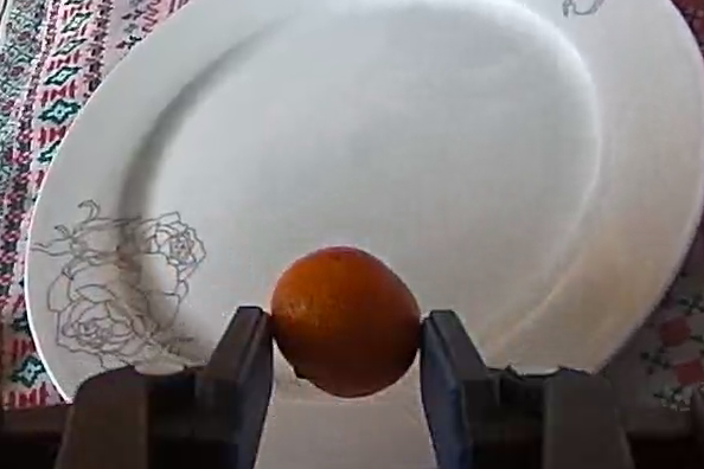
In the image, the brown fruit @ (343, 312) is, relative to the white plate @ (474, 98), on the left.
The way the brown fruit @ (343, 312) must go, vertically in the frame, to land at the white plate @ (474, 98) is up.
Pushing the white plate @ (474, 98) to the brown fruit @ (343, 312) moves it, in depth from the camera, closer
